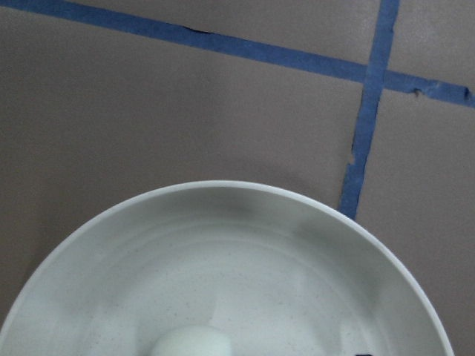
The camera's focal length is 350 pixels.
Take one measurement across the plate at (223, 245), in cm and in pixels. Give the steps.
Real span ≈ 15.7 cm
Edge pixels: (37, 268), (406, 268)
Apparent span = 406 − 37 = 369 px
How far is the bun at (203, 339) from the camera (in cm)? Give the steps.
Real span ≈ 3.5 cm
Edge pixels: (158, 339), (231, 339)
Apparent span = 231 − 158 = 73 px
Distance from the camera = focal length × real span ÷ apparent span = 350 × 3.5 ÷ 73 = 16.8 cm
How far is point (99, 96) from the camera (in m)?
0.181
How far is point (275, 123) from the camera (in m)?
0.177
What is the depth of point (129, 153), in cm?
17.8
